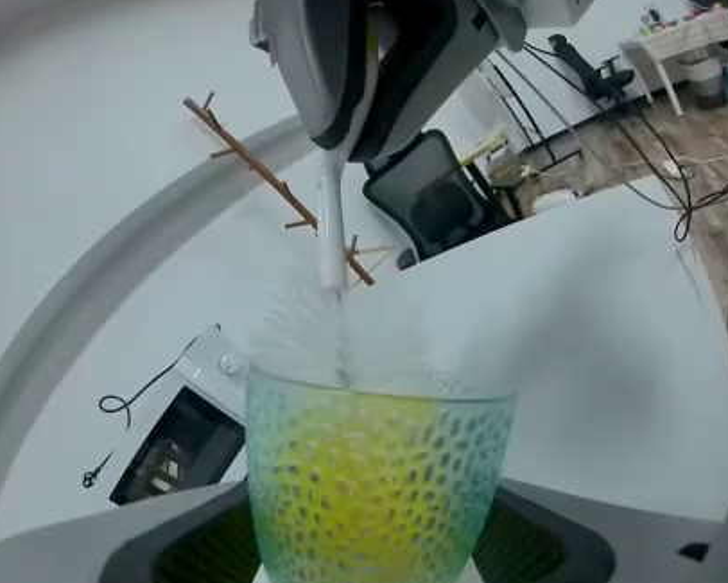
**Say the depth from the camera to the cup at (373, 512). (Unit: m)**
0.044

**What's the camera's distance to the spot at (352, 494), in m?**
0.045

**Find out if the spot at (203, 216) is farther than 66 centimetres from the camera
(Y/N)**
Y

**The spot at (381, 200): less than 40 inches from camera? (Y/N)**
N

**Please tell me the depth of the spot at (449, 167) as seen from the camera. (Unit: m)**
1.331

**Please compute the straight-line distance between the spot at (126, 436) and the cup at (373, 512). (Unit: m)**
0.540

